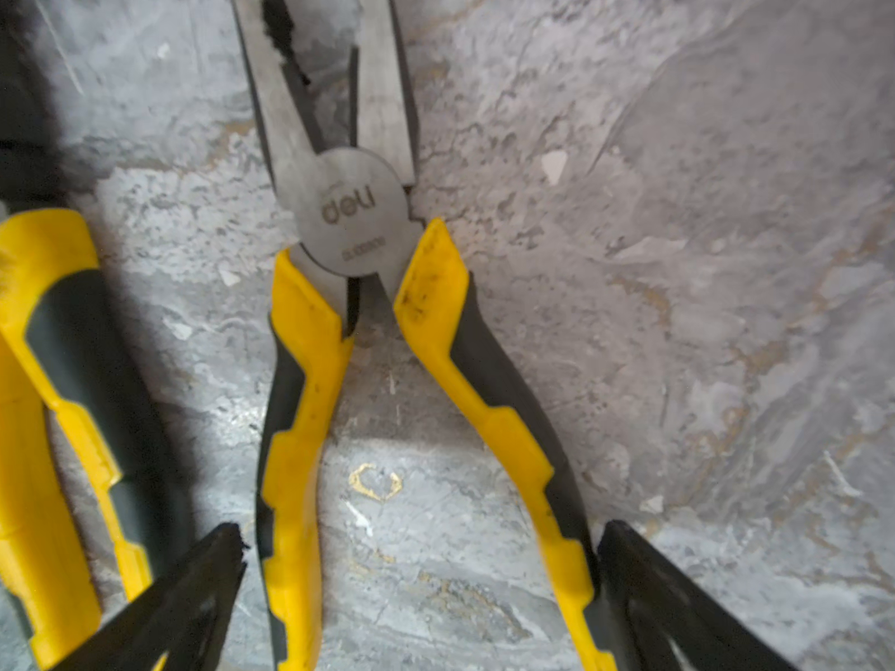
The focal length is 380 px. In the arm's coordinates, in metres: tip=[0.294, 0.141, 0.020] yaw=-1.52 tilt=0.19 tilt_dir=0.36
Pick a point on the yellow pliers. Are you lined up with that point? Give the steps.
Yellow pliers: at (7, 292)
Where the gripper would land: (431, 511)
Offset right in the image ≈ -0.086 m
Offset up in the image ≈ 0.060 m
Image right, in the arm's axes = (cos(yaw), sin(yaw)) = (cos(-1.52), sin(-1.52)) = (0.051, -0.999)
Image up, in the arm's axes = (-sin(yaw), cos(yaw)) = (0.999, 0.051)
Move = offset right * image right + offset up * image up = -0.086 * (0.051, -0.999) + 0.060 * (0.999, 0.051) = (0.056, 0.089) m
Goal = tip + move = (0.294, 0.141) + (0.056, 0.089) = (0.350, 0.230) m
Distance to move = sqrt(0.056^2 + 0.089^2) = 0.105 m
Lined up (within 0.02 m)? 0.105 >= 0.02, so no
